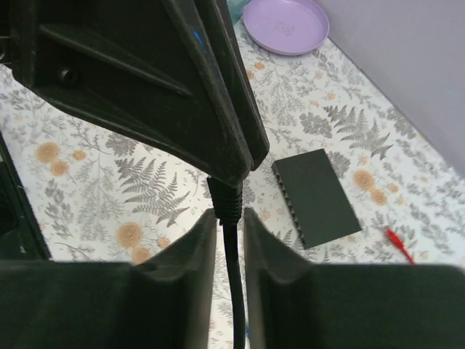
In this image, the depth of the black notebook is roughly 47.7 centimeters.
Lengthwise, the black notebook comes in at around 15.6 centimeters.
Between the red plug and the purple plate, the one that lies farther from the camera is the purple plate.
